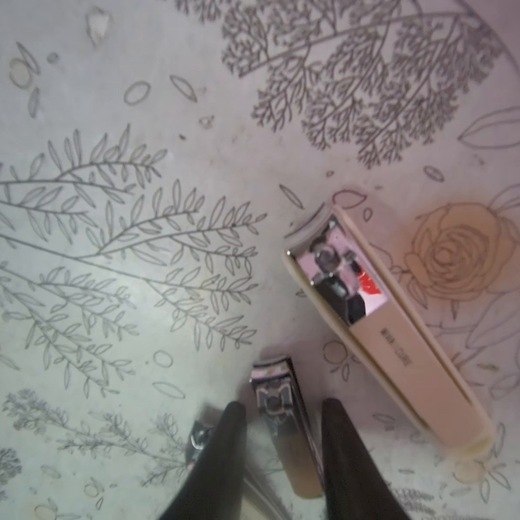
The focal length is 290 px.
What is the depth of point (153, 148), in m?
0.078
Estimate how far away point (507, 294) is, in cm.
8.4
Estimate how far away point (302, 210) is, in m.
0.081
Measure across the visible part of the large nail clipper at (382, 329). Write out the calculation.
True size: about 8.7 cm
Endpoints: (305, 224), (476, 457)
Apparent size = sqrt((476 - 305)^2 + (457 - 224)^2) = 289 px
